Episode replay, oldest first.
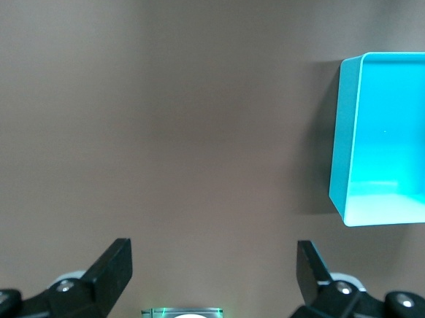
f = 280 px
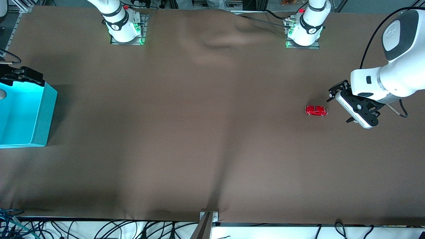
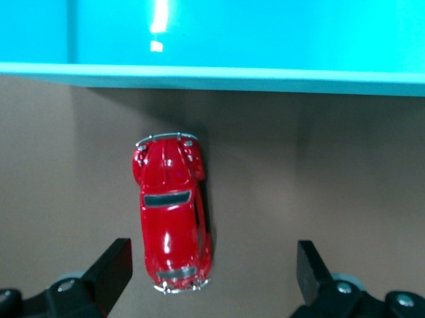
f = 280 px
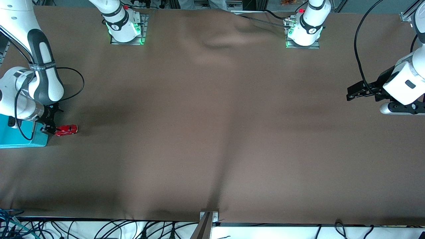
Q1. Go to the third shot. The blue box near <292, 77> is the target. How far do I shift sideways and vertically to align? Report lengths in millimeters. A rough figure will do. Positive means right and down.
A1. (33, -92)

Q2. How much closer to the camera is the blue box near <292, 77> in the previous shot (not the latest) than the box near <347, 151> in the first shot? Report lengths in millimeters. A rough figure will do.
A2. 408

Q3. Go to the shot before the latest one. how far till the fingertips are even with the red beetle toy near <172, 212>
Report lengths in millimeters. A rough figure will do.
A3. 21

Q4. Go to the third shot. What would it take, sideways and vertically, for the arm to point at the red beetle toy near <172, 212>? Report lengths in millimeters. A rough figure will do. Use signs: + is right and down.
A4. (-30, -13)

